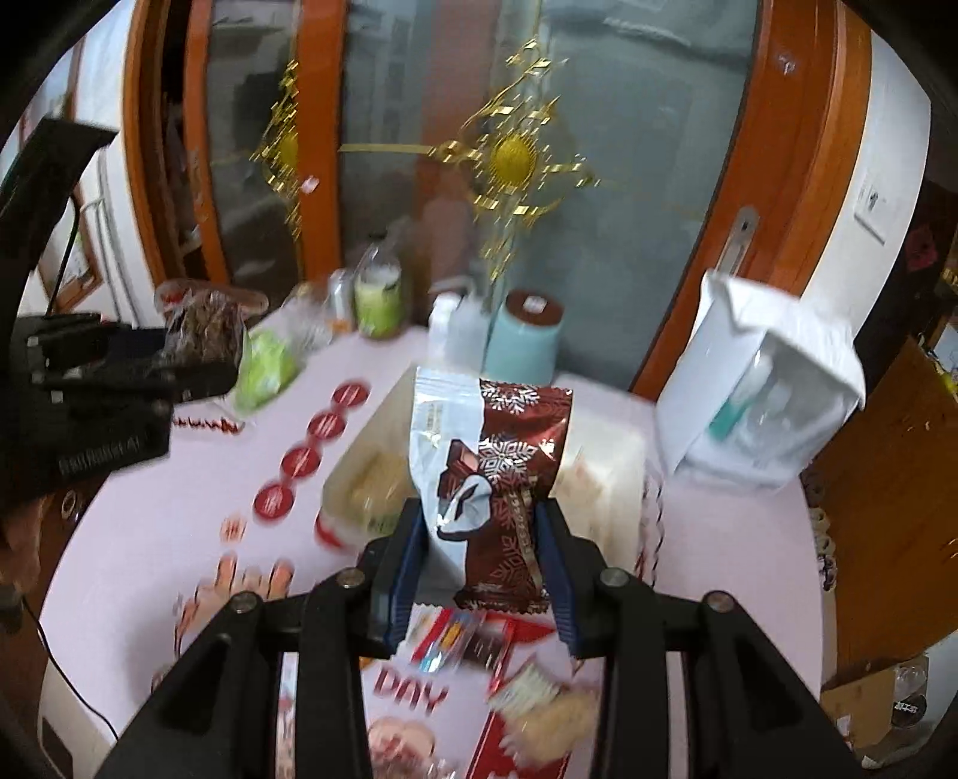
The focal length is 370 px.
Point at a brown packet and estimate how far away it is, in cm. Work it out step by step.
Location: (487, 444)
Edge pixels: (415, 484), (542, 499)
Span in pixels = sqrt((542 - 415)**2 + (499 - 484)**2) = 128 px
Physical span ~ 4.1 cm
Distance = focal length * physical span / span in pixels = 370 * 4.1 / 128 = 11.9 cm
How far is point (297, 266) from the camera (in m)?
0.72
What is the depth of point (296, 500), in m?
0.40
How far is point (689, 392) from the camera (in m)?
0.44
